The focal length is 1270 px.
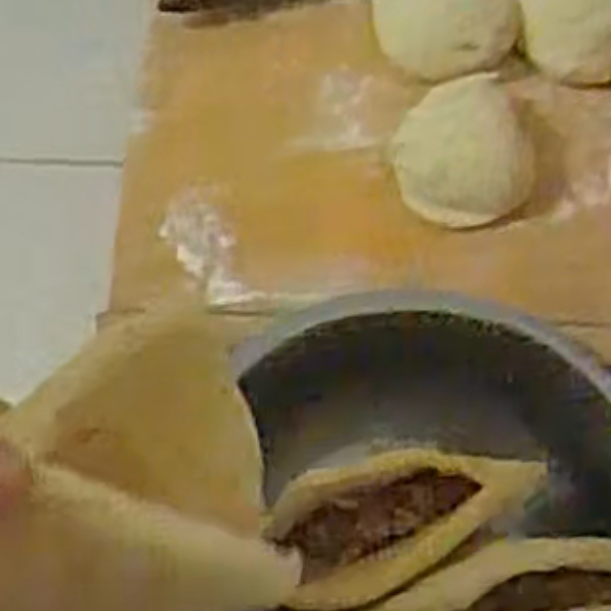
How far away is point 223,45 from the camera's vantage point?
2.063 feet

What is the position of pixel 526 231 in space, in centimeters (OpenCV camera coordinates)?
(9.8, -3.2, 57.5)

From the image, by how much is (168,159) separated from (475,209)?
14.3 centimetres

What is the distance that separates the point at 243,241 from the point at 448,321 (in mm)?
106

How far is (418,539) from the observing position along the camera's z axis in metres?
0.452

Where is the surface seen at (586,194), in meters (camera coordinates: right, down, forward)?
(0.125, -0.048, 0.580)

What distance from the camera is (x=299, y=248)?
577mm

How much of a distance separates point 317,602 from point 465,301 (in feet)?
0.480

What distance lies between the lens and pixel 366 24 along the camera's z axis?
2.026 ft

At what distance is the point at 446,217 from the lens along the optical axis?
1.903ft

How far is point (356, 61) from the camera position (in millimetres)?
610

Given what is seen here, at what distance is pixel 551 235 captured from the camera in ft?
1.884

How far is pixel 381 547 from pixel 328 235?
0.168m

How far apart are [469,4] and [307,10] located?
78 millimetres

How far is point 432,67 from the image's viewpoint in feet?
1.953

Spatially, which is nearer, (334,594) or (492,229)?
(334,594)

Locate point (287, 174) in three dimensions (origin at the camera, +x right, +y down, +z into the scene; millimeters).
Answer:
(-8, -59, 590)

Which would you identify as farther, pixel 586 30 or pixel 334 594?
pixel 586 30

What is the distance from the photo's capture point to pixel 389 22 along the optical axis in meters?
0.613
